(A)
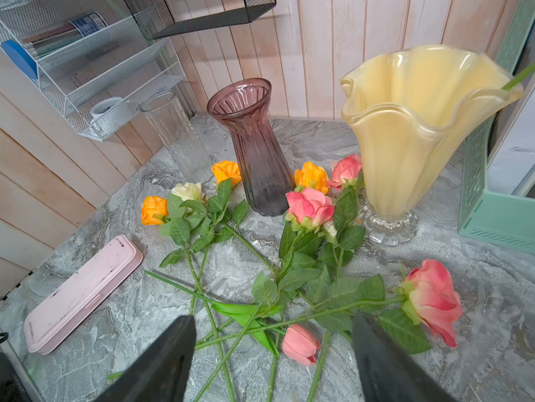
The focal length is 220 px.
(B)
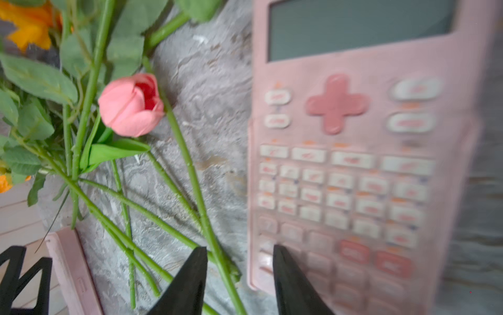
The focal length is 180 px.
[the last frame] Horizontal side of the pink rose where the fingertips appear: right
